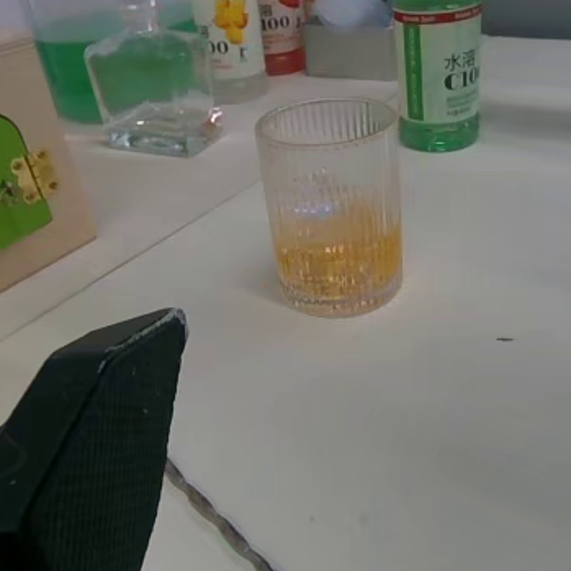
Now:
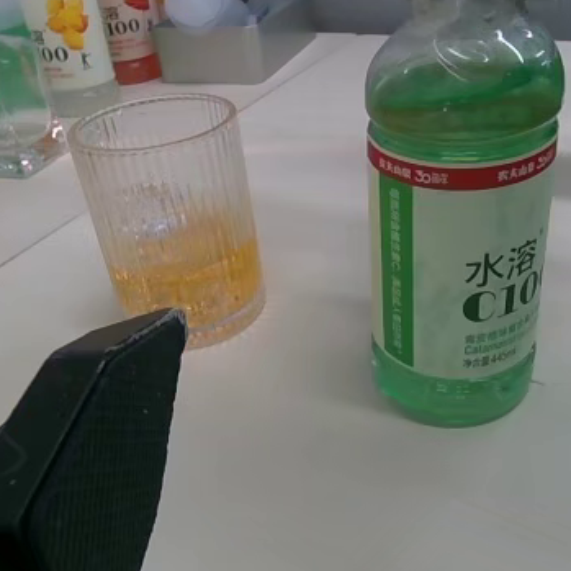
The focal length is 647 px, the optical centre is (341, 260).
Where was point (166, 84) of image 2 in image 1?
[309, 77]
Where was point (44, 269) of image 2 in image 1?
[210, 238]
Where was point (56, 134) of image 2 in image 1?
[215, 119]
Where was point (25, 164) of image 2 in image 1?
[189, 145]
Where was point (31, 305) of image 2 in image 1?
[201, 268]
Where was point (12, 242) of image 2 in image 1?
[181, 213]
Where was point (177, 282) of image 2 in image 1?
[333, 259]
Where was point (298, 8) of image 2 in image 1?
hidden
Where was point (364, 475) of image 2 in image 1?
[486, 436]
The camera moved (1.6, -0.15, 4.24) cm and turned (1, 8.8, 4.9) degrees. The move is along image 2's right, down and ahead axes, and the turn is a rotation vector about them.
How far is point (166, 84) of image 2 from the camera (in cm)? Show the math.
In image 1: (309, 77)
Lens distortion: small
Corrected for the turn = (309, 77) rotated by (-1, -8.8, -4.9) degrees = (193, 93)
Shift in x = 193 - 166 = 27 px
Pixels from centre = 193 - 341 = -148 px
Depth = (focal length * move right - pixels from centre * move ahead) / shift = (647 * 1.6 - (-148) * 4.24) / 27 = (1035.2 - (-627.52)) / 27 = 1662.72 / 27 = 61.6 cm
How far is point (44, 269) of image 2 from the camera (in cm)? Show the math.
In image 1: (210, 238)
Lens distortion: small
Corrected for the turn = (210, 238) rotated by (-1, -8.8, -4.9) degrees = (102, 265)
Shift in x = 102 - 44 = 58 px
Pixels from centre = 102 - 341 = -239 px
Depth = (focal length * move right - pixels from centre * move ahead) / shift = (647 * 1.6 - (-239) * 4.24) / 58 = (1035.2 - (-1013.36)) / 58 = 2048.56 / 58 = 35.3 cm
